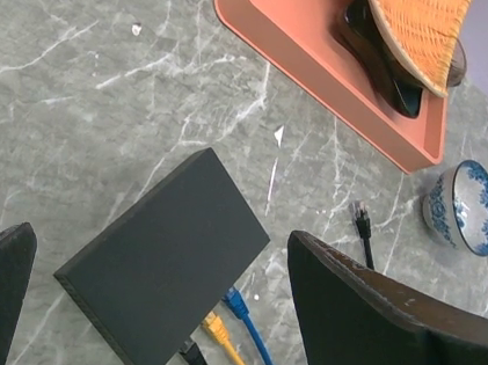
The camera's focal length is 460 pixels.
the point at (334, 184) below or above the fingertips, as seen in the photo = Above
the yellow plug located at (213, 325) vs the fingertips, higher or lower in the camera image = Lower
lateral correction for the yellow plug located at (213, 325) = Right: 3.5 cm
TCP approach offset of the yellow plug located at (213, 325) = 6.2 cm
